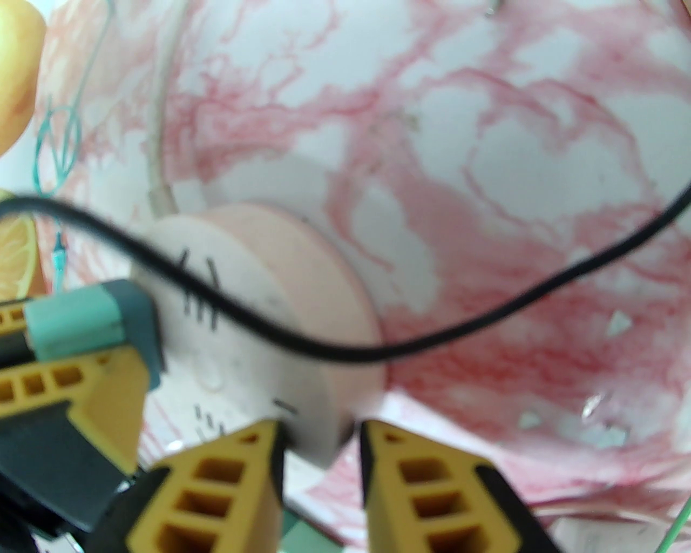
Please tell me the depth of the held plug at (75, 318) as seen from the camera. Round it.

4 in.

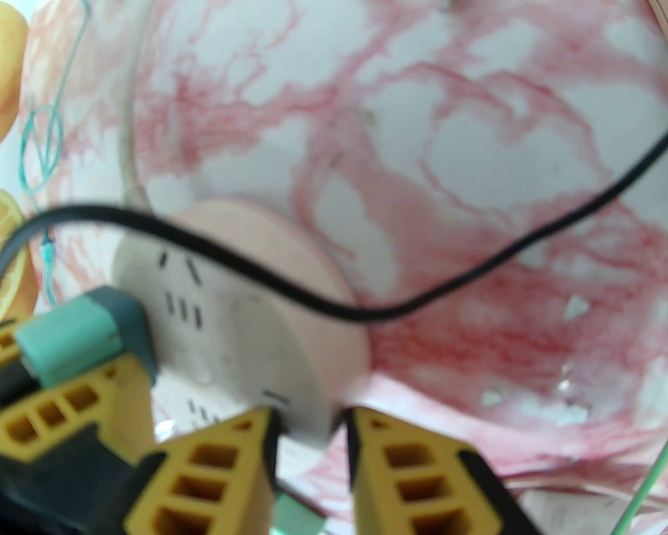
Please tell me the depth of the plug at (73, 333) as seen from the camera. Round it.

3 in.

